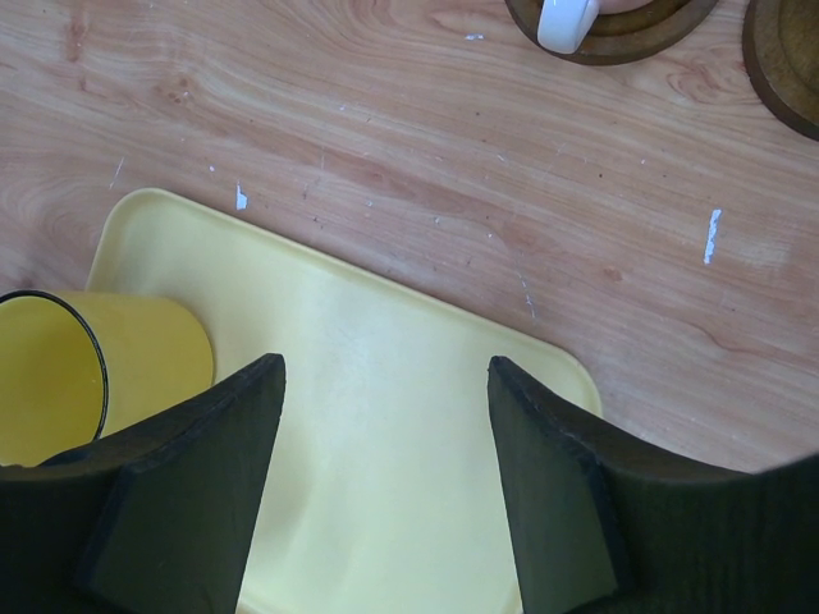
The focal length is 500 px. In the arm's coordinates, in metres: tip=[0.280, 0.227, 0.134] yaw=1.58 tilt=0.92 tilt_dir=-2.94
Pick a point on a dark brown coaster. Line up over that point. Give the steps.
Dark brown coaster: pixel (635, 35)
Where the gripper would land: (447, 346)
Error right in the image ~ 0.092 m
Error up in the image ~ 0.148 m
Image right, in the arm's axes = (cos(yaw), sin(yaw)) = (cos(1.58), sin(1.58)) = (-0.009, 1.000)
Image up, in the arm's axes = (-sin(yaw), cos(yaw)) = (-1.000, -0.009)
Move = error right * image right + error up * image up = 0.092 * (-0.009, 1.000) + 0.148 * (-1.000, -0.009) = (-0.149, 0.091) m
New position = tip + move = (0.280, 0.227) + (-0.149, 0.091) = (0.131, 0.318) m
Length of the move = sqrt((-0.149)**2 + 0.091**2) = 0.175 m
Lined up to begin with (within 0.02 m)? 0.175 >= 0.02, so no
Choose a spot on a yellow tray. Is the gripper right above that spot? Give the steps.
Yellow tray: pixel (381, 514)
Where the gripper would land: (447, 346)
Error right in the image ~ -0.037 m
Error up in the image ~ -0.094 m
Image right, in the arm's axes = (cos(yaw), sin(yaw)) = (cos(1.58), sin(1.58)) = (-0.009, 1.000)
Image up, in the arm's axes = (-sin(yaw), cos(yaw)) = (-1.000, -0.009)
Move = error right * image right + error up * image up = -0.037 * (-0.009, 1.000) + (-0.094) * (-1.000, -0.009) = (0.094, -0.036) m
New position = tip + move = (0.280, 0.227) + (0.094, -0.036) = (0.374, 0.191) m
Length of the move = sqrt(0.094**2 + (-0.036)**2) = 0.101 m
Lined up (within 0.02 m)? 0.101 >= 0.02, so no
